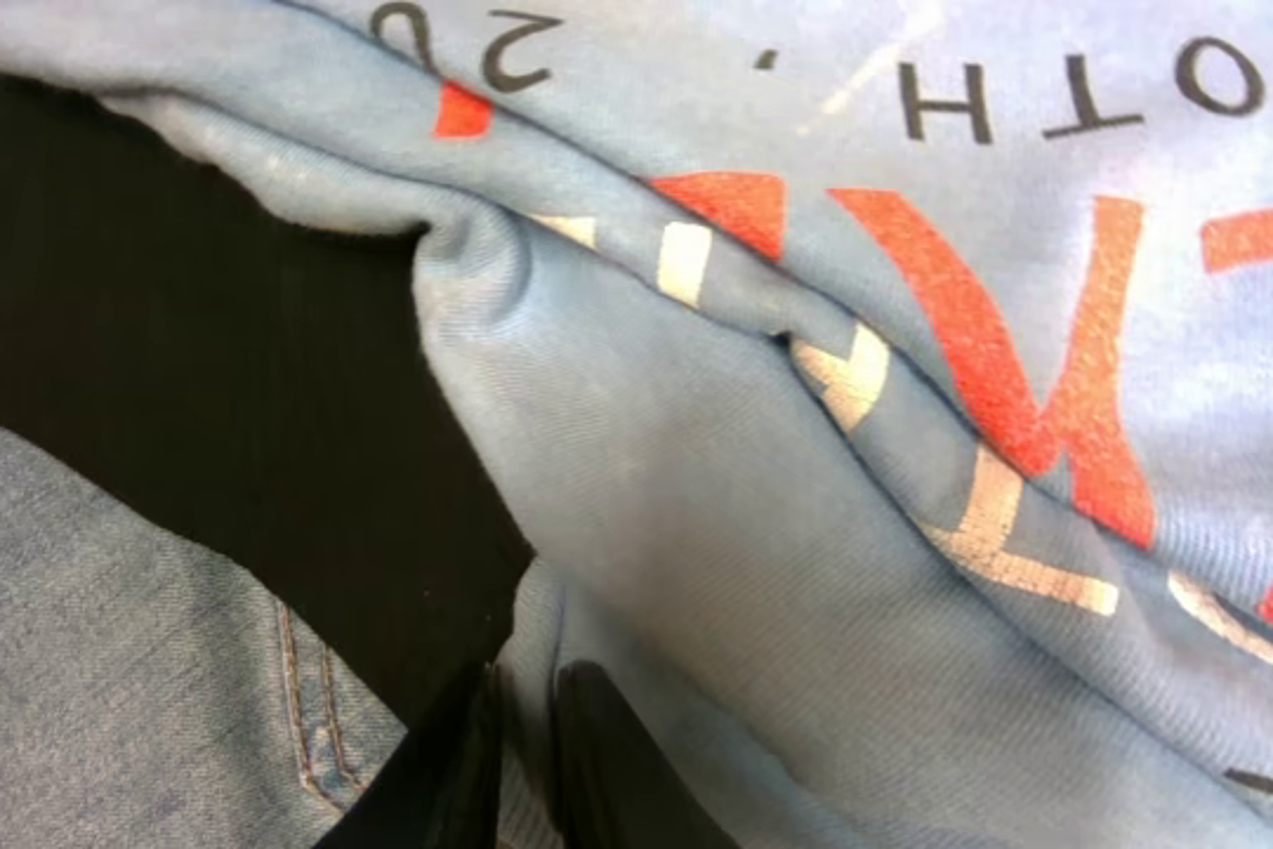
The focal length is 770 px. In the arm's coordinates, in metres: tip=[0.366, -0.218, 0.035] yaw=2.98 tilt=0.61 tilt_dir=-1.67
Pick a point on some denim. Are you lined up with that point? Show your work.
Denim: pixel (57, 687)
Where the gripper would land if lowered straight down: (526, 693)
Gap right in the image: about -0.077 m
Gap up in the image: about -0.004 m
Image right, in the arm's axes = (cos(yaw), sin(yaw)) = (cos(2.98), sin(2.98)) = (-0.987, 0.161)
Image up, in the arm's axes = (-sin(yaw), cos(yaw)) = (-0.161, -0.987)
Move = gap right * image right + gap up * image up = -0.077 * (-0.987, 0.161) + (-0.004) * (-0.161, -0.987) = (0.077, -0.008) m
New position = tip + move = (0.366, -0.218) + (0.077, -0.008) = (0.443, -0.226) m
Length of the move = sqrt(0.077^2 + (-0.008)^2) = 0.077 m
Lined up (within 0.02 m)? 0.077 >= 0.02, so no
